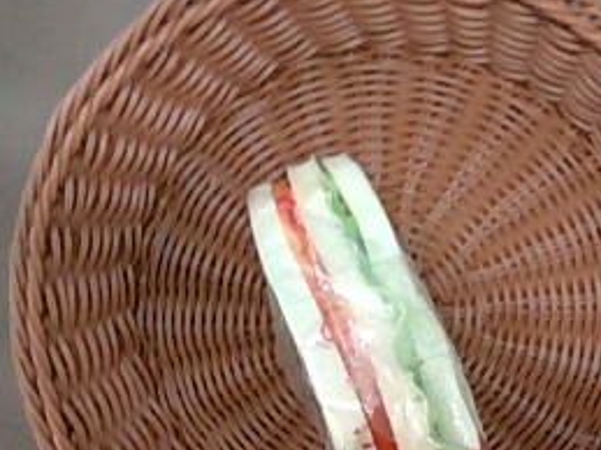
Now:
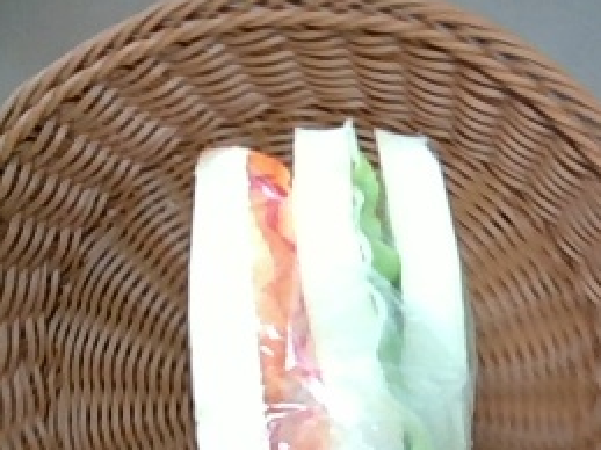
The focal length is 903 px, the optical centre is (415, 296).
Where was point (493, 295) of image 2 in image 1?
[522, 181]
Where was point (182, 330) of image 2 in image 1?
[256, 287]
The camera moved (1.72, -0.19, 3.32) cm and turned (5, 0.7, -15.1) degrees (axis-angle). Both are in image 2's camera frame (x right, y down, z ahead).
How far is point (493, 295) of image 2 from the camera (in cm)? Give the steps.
In image 1: (522, 181)
Lens distortion: small
With the camera's turn undone = (522, 181) rotated by (-5, -0.7, 15.1) degrees = (526, 290)
Parallax in x = 526 - 493 = 33 px
Pixels from centre = 526 - 415 = 111 px
Depth = (focal length × move right - pixels from centre × move ahead) / parallax = (903 × 1.72 - 111 × 3.32) / 33 = (1553.16 - 368.52) / 33 = 1184.64 / 33 = 35.9 cm
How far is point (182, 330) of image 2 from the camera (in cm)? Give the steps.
In image 1: (256, 287)
Lens distortion: small
With the camera's turn undone = (256, 287) rotated by (-5, -0.7, 15.1) degrees = (242, 322)
Parallax in x = 242 - 182 = 60 px
Pixels from centre = 242 - 415 = -173 px
Depth = (focal length × move right - pixels from centre × move ahead) / parallax = (903 × 1.72 - (-173) × 3.32) / 60 = (1553.16 - (-574.36)) / 60 = 2127.52 / 60 = 35.5 cm
